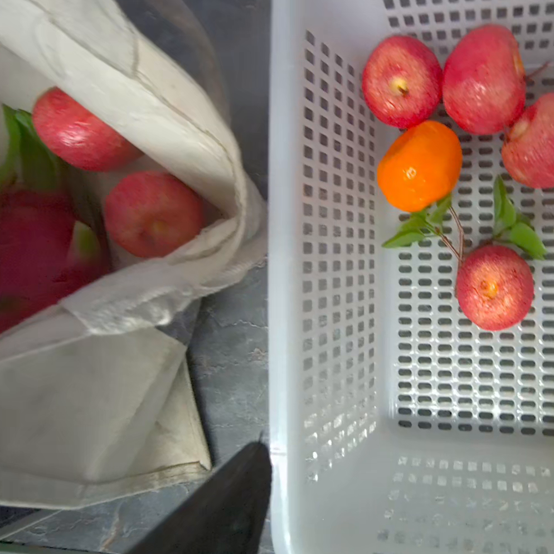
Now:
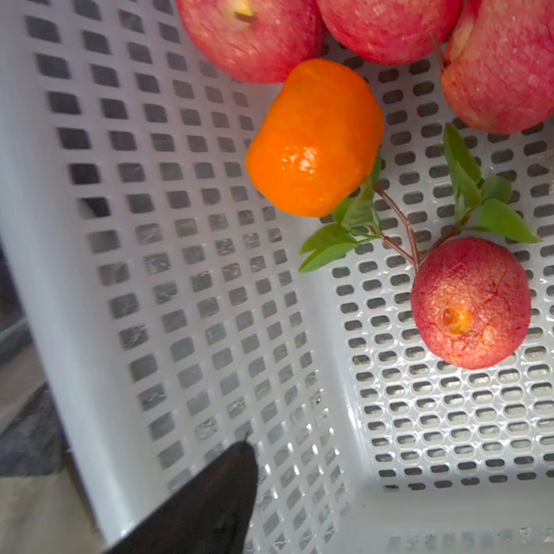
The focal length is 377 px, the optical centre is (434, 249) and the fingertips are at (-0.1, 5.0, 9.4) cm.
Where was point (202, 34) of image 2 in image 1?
[375, 93]
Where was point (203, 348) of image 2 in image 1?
[330, 271]
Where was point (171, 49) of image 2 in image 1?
[350, 96]
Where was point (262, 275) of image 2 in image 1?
[362, 242]
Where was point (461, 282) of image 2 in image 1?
[496, 265]
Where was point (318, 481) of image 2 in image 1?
[362, 395]
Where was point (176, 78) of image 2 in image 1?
[348, 112]
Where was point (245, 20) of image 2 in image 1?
[401, 91]
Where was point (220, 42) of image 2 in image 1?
[383, 99]
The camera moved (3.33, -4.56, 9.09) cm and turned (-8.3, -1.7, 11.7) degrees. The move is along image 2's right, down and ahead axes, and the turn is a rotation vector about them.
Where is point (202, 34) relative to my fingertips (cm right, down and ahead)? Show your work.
In image 1: (375, 93)
Lens distortion: small
Without the rotation = (375, 93) rotated by (8.3, 1.7, -11.7) degrees = (344, 42)
Shift in x = 344 - 202 = 142 px
Pixels from centre = 344 - 434 = -90 px
Depth = (focal length * move right - pixels from centre * move ahead) / shift = (377 * 3.33 - (-90) * 9.09) / 142 = (1255.41 - (-818.1)) / 142 = 2073.51 / 142 = 14.6 cm
Right of the camera ≈ -9.0 cm
Down from the camera ≈ -7.8 cm
From the fingertips = (right, down, depth) - fingertips = (-9.0, -7.8, 14.6) - (-0.1, 5.0, 9.4) = (-8.9, -12.8, 5.2) cm
Between the fingers? no
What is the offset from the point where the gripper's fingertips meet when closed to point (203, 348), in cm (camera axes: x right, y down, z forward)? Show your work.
In image 1: (330, 271)
Lens distortion: small
Without the rotation = (330, 271) rotated by (8.3, 1.7, -11.7) degrees = (343, 236)
Shift in x = 343 - 203 = 140 px
Pixels from centre = 343 - 434 = -91 px
Depth = (focal length * move right - pixels from centre * move ahead) / shift = (377 * 3.33 - (-91) * 9.09) / 140 = (1255.41 - (-827.19)) / 140 = 2082.6 / 140 = 14.9 cm
Right of the camera ≈ -9.2 cm
Down from the camera ≈ 3.7 cm
From the fingertips = (right, down, depth) - fingertips = (-9.2, 3.7, 14.9) - (-0.1, 5.0, 9.4) = (-9.1, -1.3, 5.5) cm
Between the fingers? no
